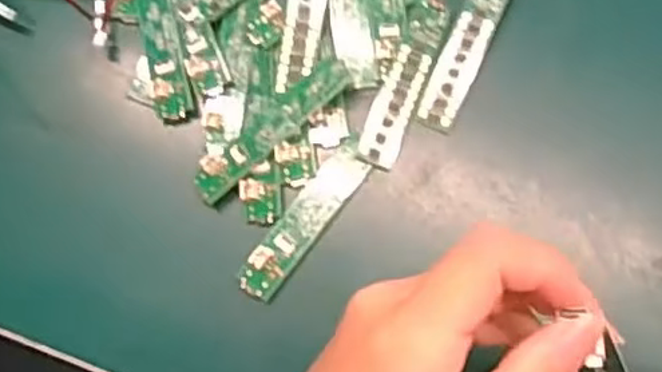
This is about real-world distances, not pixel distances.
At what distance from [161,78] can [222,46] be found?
0.102 ft

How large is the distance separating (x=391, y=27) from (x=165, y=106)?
108 millimetres

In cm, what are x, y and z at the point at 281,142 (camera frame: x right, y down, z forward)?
(-2.1, -2.0, 34.6)

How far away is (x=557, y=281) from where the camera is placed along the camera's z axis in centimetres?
21.7

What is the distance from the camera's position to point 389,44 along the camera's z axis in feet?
1.140

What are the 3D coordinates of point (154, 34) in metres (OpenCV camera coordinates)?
(-0.082, -0.072, 0.366)

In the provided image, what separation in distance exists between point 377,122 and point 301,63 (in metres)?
0.045

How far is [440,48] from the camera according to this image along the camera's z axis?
35.2 cm

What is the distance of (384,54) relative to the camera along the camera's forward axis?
1.139 feet

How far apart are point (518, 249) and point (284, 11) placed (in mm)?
192

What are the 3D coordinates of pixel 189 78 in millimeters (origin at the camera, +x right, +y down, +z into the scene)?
(-64, -50, 358)

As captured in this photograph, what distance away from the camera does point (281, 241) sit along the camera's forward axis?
34.2 cm

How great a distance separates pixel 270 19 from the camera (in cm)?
35.8

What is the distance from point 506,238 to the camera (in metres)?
0.208

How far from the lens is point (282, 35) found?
1.171 ft

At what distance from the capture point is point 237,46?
0.363 metres
